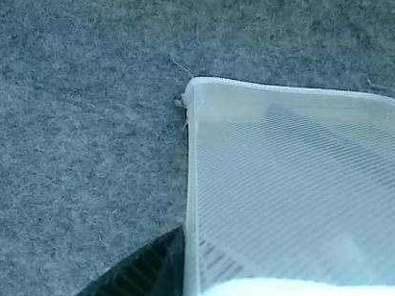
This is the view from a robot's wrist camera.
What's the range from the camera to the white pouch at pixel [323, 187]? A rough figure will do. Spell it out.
twenty-three centimetres

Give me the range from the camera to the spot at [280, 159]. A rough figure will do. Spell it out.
twenty-four centimetres

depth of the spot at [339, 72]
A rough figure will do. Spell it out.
twenty-eight centimetres

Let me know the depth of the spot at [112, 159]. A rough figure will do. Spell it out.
twenty-seven centimetres

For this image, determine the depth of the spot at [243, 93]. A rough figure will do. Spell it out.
twenty-seven centimetres

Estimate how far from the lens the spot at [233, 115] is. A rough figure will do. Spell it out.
twenty-seven centimetres

